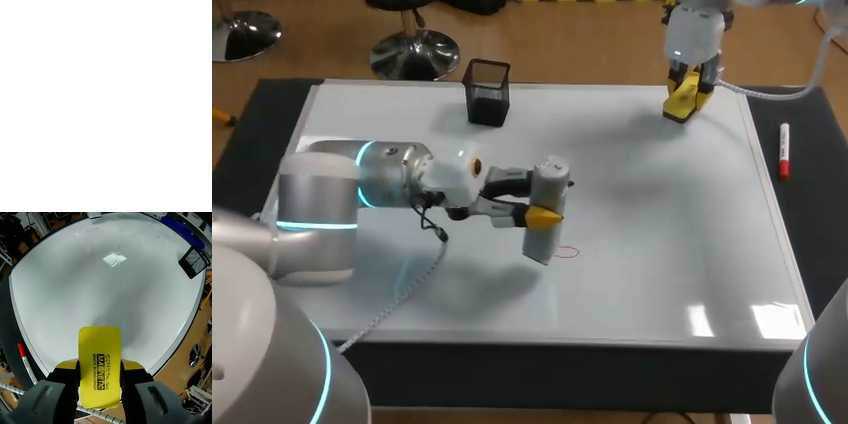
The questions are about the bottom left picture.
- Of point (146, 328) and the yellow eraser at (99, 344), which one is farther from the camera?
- point (146, 328)
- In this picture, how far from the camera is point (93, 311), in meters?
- 0.171 meters
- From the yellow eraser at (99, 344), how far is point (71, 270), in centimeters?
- 18.6 centimeters
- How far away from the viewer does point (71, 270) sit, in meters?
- 0.188 meters
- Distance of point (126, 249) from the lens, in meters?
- 0.198 meters
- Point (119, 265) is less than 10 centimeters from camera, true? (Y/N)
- N
